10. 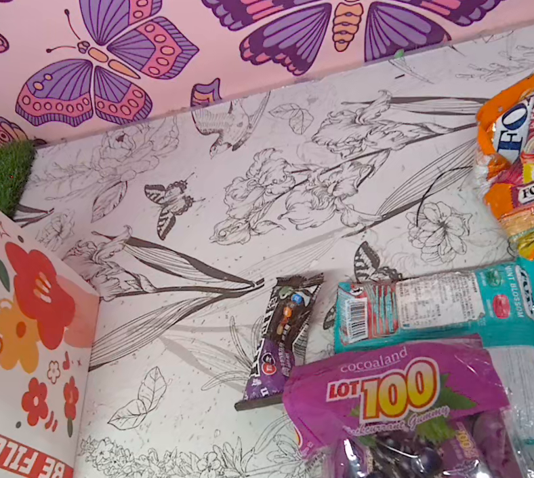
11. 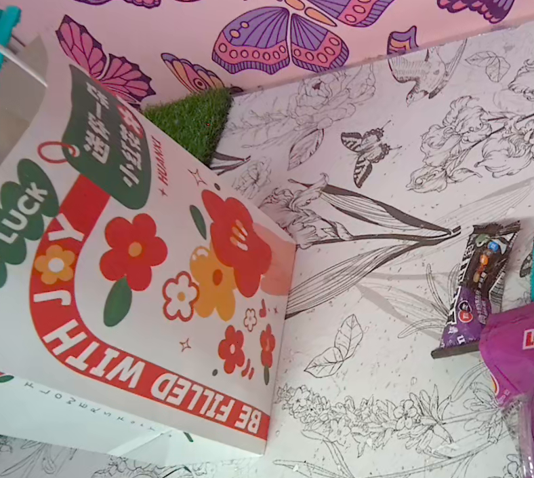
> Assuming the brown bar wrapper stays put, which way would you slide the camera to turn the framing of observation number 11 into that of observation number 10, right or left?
right
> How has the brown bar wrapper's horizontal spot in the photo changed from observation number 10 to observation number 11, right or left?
right
